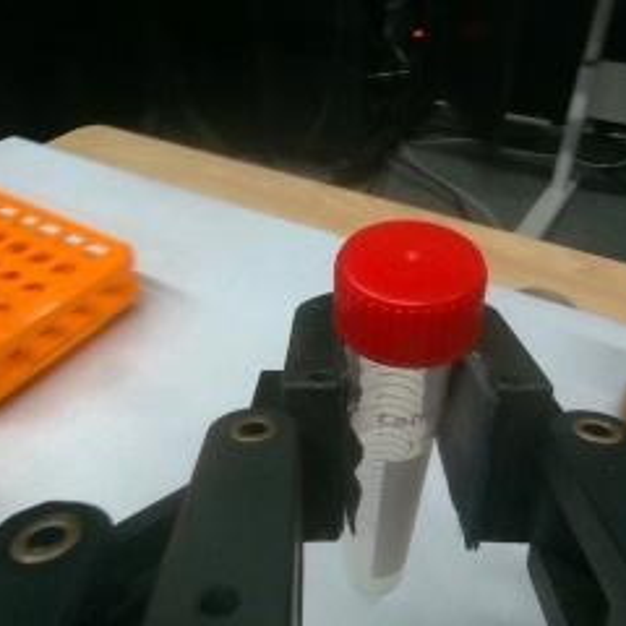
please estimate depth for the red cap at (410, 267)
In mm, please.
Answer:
About 80 mm.
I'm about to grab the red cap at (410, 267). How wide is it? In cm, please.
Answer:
About 2.1 cm.
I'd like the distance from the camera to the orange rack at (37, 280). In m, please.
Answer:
About 0.319 m.
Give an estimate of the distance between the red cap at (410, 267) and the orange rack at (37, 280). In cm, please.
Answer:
About 29.9 cm.
